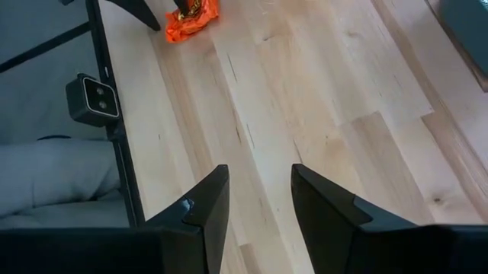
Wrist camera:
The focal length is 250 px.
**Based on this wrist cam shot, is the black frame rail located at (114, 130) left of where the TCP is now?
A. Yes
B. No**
A.

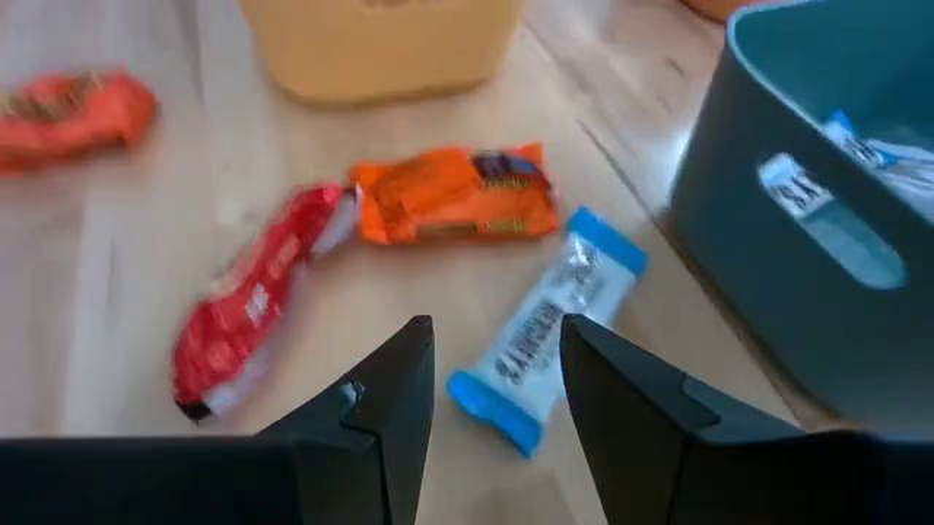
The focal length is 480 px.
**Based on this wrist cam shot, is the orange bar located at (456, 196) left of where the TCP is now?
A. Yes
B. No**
A.

